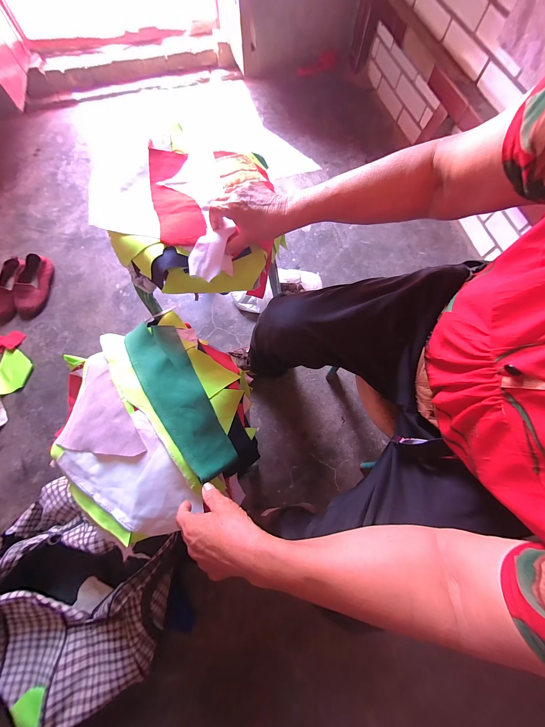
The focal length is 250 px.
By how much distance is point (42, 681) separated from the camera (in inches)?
19.57

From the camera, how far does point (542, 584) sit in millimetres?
182

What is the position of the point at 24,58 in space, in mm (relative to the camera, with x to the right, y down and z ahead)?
(-1104, -1358, 1132)

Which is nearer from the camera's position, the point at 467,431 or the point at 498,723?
the point at 467,431

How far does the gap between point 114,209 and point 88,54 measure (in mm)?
1525

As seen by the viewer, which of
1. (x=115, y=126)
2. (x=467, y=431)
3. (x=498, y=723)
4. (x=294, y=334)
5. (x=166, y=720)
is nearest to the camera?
(x=467, y=431)

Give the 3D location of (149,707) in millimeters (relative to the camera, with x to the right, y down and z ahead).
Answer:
(-264, 736, 540)

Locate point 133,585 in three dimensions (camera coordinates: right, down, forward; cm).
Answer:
(-28.7, 45.7, 52.0)

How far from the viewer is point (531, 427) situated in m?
0.210

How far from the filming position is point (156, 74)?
1256mm

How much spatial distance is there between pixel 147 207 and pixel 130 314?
52.1cm

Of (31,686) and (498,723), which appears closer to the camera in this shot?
(31,686)

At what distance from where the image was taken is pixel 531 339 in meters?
0.203

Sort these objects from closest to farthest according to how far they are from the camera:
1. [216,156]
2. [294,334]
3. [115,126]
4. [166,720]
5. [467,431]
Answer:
[467,431]
[294,334]
[216,156]
[166,720]
[115,126]

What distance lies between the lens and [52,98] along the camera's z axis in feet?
3.946

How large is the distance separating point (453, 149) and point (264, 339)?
0.324 m

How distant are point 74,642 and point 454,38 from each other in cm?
202.6

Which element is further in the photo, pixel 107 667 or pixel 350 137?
pixel 350 137

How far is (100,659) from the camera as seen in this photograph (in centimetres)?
51.0

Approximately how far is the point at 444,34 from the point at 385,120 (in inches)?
12.98

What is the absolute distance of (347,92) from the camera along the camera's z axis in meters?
1.335

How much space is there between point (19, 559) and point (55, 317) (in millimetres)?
682

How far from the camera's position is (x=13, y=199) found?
102.0 cm
